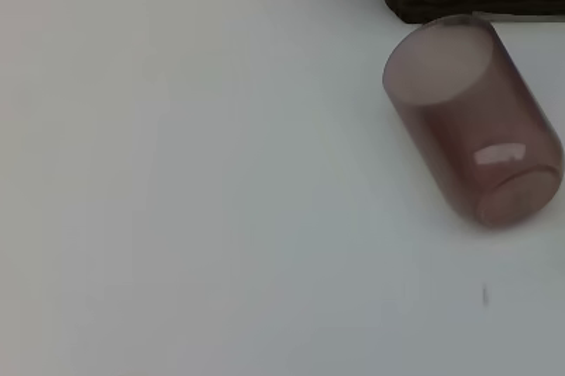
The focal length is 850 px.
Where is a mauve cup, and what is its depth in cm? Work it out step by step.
Pixel: (481, 132)
Opposite edges: (419, 28), (530, 215)
Span in pixels = √((530 − 419)² + (215 − 28)²) = 217 px
True span ≈ 11.2 cm
Distance from the camera = focal length × true span / span in pixels = 850 × 11.2 / 217 = 43.9 cm
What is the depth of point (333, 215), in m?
0.447
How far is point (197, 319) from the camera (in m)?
0.410
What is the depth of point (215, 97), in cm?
49.4
